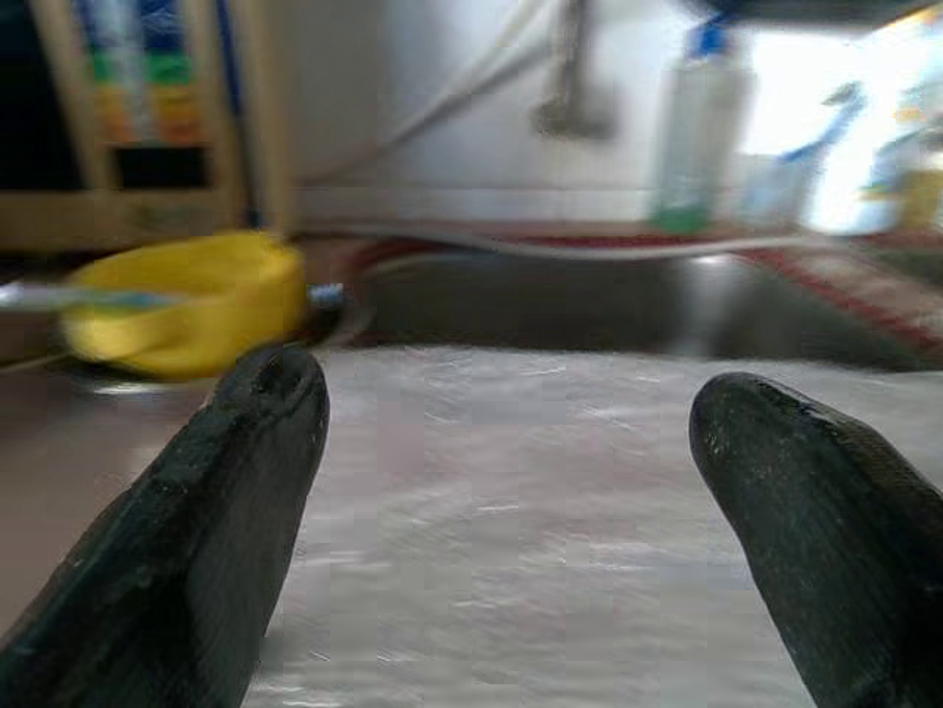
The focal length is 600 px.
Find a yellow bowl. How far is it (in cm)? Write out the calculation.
Location: (243, 306)
Endpoints: (63, 332), (304, 288)
Size in pixels = √((304 - 63)² + (332 - 288)²) = 245 px
Physical size ≈ 11.9 cm
Distance from the camera = focal length × physical size / size in pixels = 600 × 11.9 / 245 = 29.1 cm
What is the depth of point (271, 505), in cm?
7.7
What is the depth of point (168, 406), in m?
0.28
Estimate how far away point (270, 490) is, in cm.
7.6
